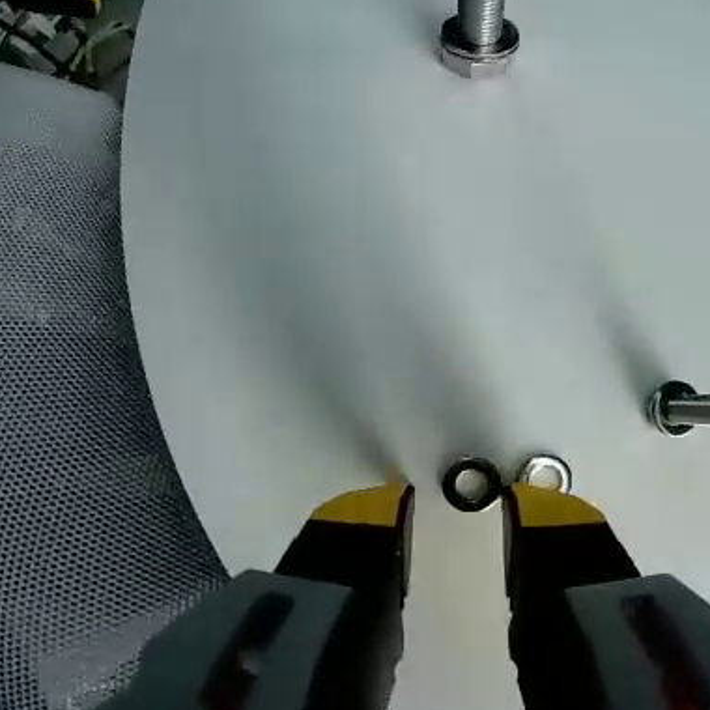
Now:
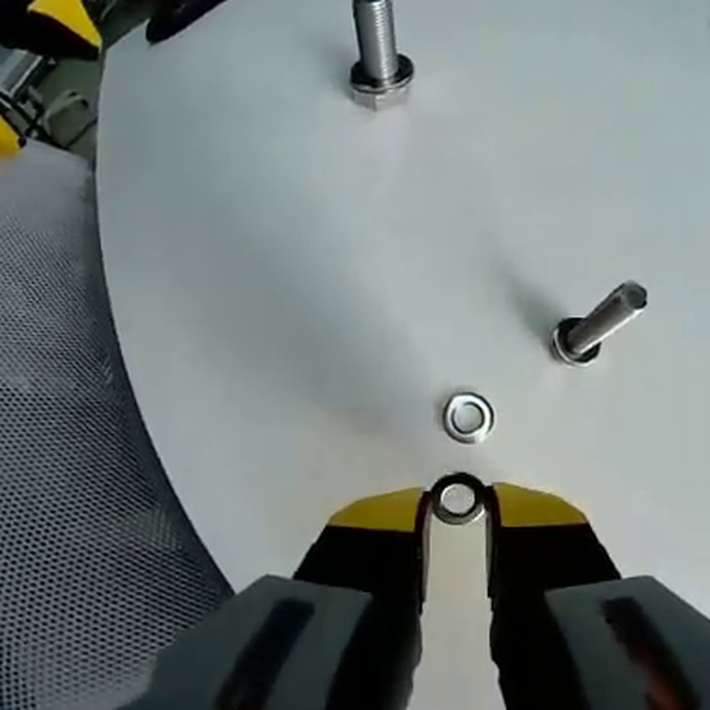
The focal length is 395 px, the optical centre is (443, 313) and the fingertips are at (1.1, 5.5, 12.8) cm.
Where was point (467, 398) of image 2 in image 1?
[548, 461]
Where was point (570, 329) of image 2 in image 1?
[672, 399]
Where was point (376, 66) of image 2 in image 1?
[476, 28]
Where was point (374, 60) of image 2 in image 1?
[475, 21]
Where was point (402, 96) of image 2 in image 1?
[501, 68]
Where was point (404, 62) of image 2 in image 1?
[509, 29]
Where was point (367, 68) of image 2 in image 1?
[464, 28]
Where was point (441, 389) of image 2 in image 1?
[523, 444]
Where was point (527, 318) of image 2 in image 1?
[628, 375]
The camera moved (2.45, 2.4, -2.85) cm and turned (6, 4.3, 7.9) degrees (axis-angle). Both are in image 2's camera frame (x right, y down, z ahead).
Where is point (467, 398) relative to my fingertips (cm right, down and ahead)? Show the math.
Match in image 1: (548, 461)
Lens distortion: small
Without the rotation = (548, 461) rotated by (-6, -4.3, -7.9) degrees = (543, 492)
Parallax in y = 492 - 398 = 94 px
Pixels from centre = 492 - 313 = 179 px
Depth = (focal length * move down - pixels from centre * move ahead) / parallax = (395 * 2.4 - 179 * (-2.85)) / 94 = (948 - (-510.15)) / 94 = 1458.15 / 94 = 15.5 cm
Right of the camera = (x - centre x) * depth / focal length = (467 - 443) * 15.5 / 395 = 0.9 cm
Down from the camera = (y - centre y) * depth / focal length = (398 - 313) * 15.5 / 395 = 3.3 cm
Offset = (right, down, depth) - fingertips = (0.9, 3.3, 15.5) - (1.1, 5.5, 12.8) = (-0.2, -2.2, 2.7) cm
Would the fingertips close on that exact spot? no
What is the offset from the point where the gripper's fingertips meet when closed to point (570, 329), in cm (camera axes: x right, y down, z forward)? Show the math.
Match in image 1: (672, 399)
Lens distortion: too large to triangulate
Depth by eye: about 14.3 cm
Right of the camera: about 4.8 cm
Down from the camera: about 0.6 cm
Offset = (right, down, depth) - fingertips = (4.8, 0.6, 14.3) - (1.1, 5.5, 12.8) = (3.7, -4.9, 1.5) cm
Would the fingertips close on that exact spot? no
